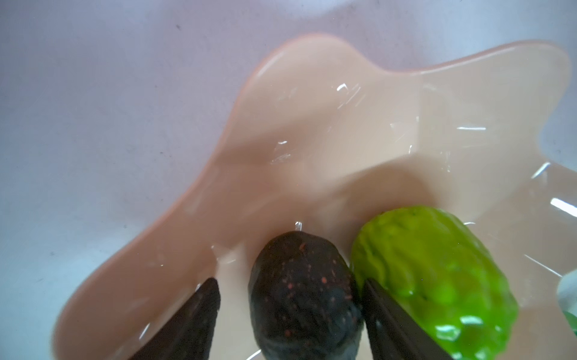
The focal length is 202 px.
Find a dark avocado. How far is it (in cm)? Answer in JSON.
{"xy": [299, 296], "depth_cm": 8.1}
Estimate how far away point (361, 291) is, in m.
0.101
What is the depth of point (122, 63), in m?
0.101
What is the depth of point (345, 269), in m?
0.094
